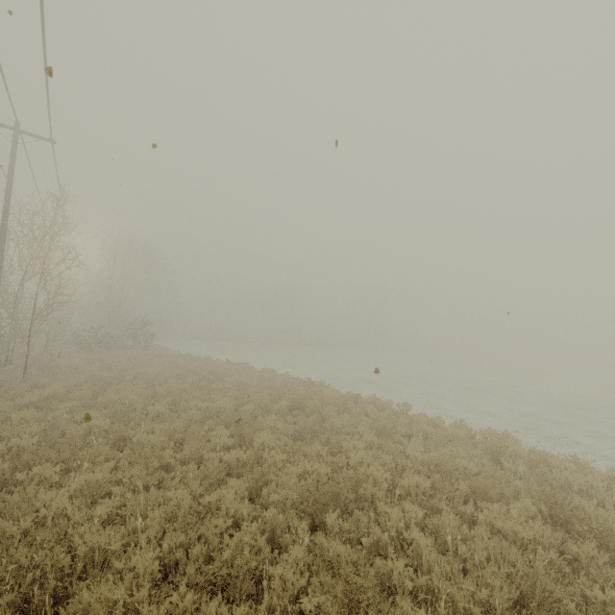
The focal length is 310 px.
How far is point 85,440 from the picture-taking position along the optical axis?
707 centimetres

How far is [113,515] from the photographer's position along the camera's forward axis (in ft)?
16.6

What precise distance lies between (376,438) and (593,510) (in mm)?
4130

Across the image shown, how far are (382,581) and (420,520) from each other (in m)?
1.32

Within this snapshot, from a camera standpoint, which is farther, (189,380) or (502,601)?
(189,380)

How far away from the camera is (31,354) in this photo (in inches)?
838

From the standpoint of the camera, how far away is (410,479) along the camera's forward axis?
5906 millimetres

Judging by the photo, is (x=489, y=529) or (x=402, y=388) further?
(x=402, y=388)

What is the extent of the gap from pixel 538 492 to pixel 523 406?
1237 cm

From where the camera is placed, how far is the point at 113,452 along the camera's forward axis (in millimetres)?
7125

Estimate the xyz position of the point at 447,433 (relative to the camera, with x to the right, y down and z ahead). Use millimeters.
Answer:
(4359, 3939, 9586)

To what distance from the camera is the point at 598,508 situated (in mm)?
5656

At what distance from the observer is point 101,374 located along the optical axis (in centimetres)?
1639

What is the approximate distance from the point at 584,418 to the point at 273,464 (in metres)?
16.1

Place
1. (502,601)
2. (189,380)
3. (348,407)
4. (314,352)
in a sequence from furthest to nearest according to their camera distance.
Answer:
1. (314,352)
2. (189,380)
3. (348,407)
4. (502,601)

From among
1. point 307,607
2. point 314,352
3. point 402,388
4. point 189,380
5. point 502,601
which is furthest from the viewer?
point 314,352

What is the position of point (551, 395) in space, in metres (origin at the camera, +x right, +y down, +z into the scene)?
(16.25, 5.87, 20.52)

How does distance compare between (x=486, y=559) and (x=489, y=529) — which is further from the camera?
(x=489, y=529)

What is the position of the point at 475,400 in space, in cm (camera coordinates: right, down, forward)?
(959, 531, 1759)

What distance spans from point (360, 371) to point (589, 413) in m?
15.5
